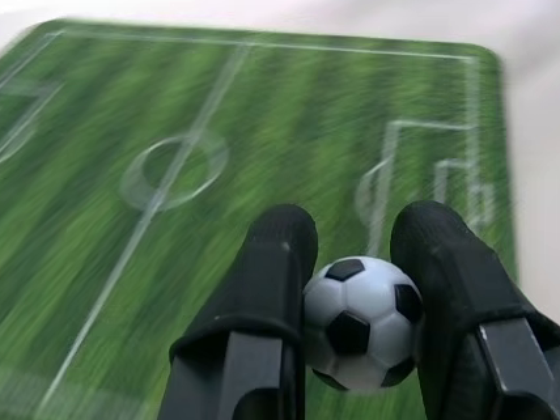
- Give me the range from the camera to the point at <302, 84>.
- Somewhere near 0.222 m.
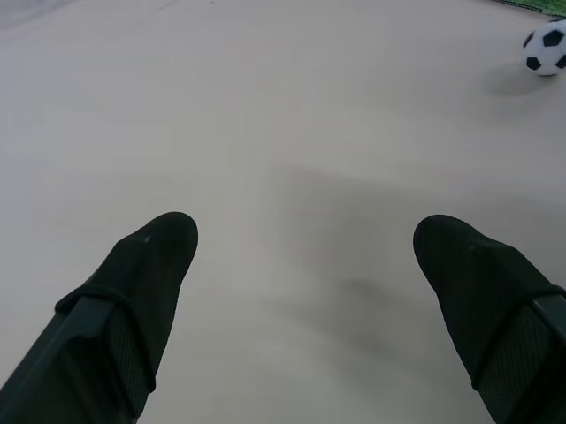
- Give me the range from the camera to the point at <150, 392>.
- Somewhere near 0.072 m.
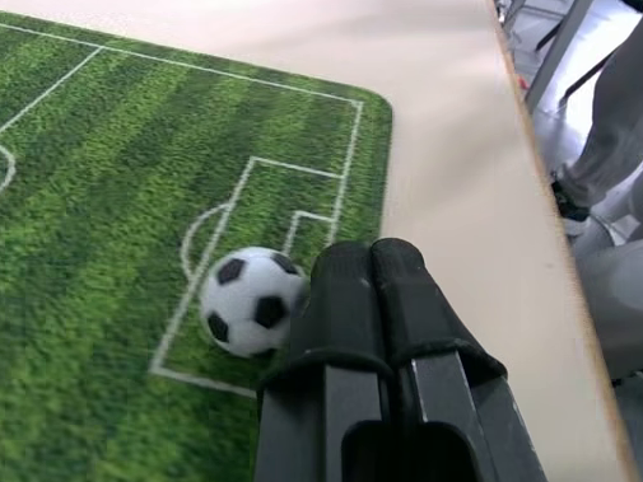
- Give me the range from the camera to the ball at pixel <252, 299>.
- Somewhere near 0.098 m.
